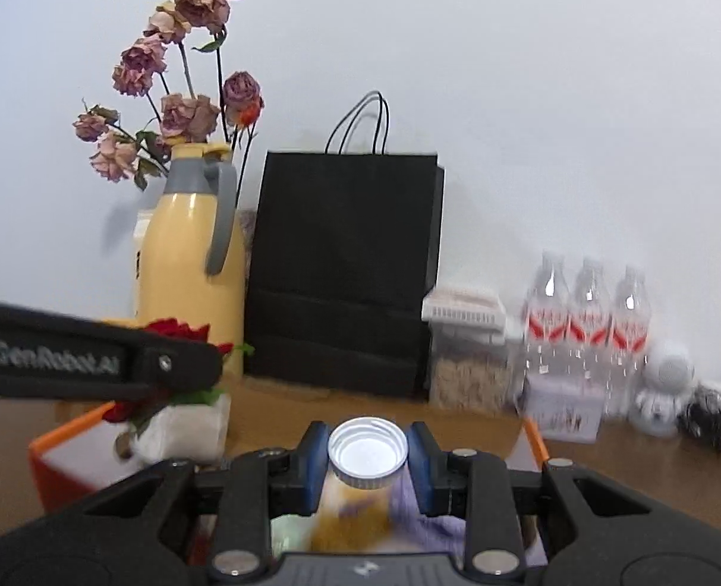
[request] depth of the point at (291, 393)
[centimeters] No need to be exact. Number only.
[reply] 41
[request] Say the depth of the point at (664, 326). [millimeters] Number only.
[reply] 561
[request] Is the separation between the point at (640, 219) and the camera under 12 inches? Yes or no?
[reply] No.
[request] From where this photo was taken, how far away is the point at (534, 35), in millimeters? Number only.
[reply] 573
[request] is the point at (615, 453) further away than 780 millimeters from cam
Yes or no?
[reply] No.
